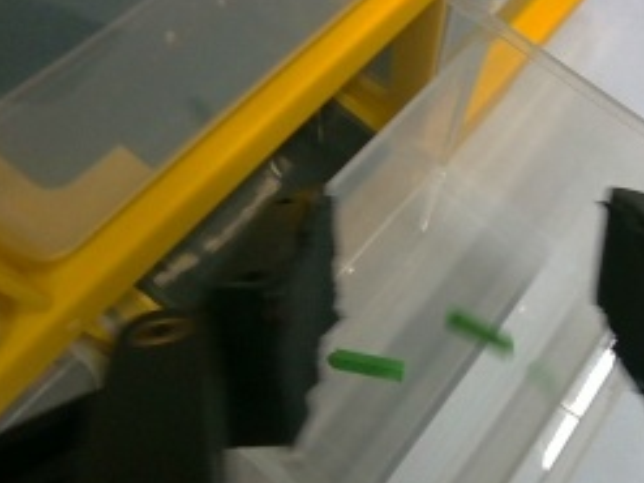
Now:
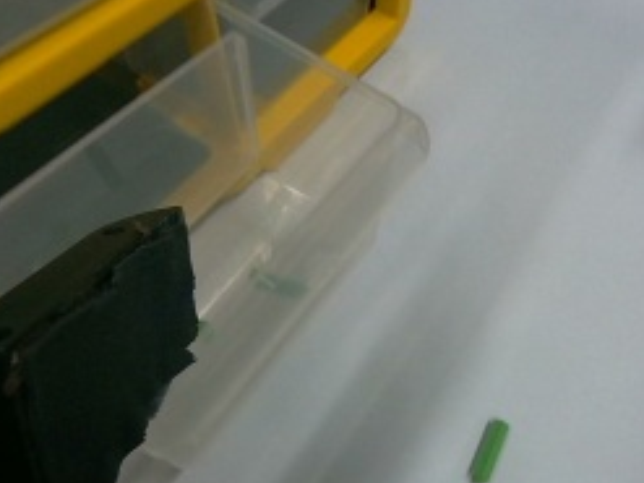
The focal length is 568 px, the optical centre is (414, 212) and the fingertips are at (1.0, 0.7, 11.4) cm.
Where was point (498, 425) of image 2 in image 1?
out of view
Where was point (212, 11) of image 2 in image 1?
[445, 1]
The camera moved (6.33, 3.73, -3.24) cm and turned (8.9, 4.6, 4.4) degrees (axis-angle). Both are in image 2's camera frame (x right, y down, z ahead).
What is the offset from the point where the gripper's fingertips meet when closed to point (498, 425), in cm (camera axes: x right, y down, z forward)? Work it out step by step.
Same point in image 1: out of view, so can't triangulate
Depth by eye ≈ 22.5 cm
Right of the camera = (x - centre x) * depth / focal length = (498 - 414) * 22.5 / 568 = 3.3 cm
Down from the camera = (y - centre y) * depth / focal length = (425 - 212) * 22.5 / 568 = 8.4 cm
Offset = (right, down, depth) - fingertips = (3.3, 8.4, 22.5) - (1.0, 0.7, 11.4) = (2.3, 7.7, 11.1) cm
Between the fingers? no
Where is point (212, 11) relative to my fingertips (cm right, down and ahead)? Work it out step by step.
Same point in image 1: (445, 1)
Lens distortion: small
With the camera's turn undone = (445, 1) rotated by (-8.9, -4.6, -4.4) degrees = (387, 97)
Shift in x = 387 - 212 = 175 px
Pixels from centre = 387 - 414 = -27 px
Depth = (focal length * move right - pixels from centre * move ahead) / shift = (568 * 6.33 - (-27) * (-3.24)) / 175 = (3595.44 - 87.48) / 175 = 3507.96 / 175 = 20.0 cm
Right of the camera = (x - centre x) * depth / focal length = (212 - 414) * 20.0 / 568 = -7.1 cm
Down from the camera = (y - centre y) * depth / focal length = (11 - 212) * 20.0 / 568 = -7.1 cm
Offset = (right, down, depth) - fingertips = (-7.1, -7.1, 20.0) - (1.0, 0.7, 11.4) = (-8.1, -7.8, 8.6) cm
Between the fingers? no
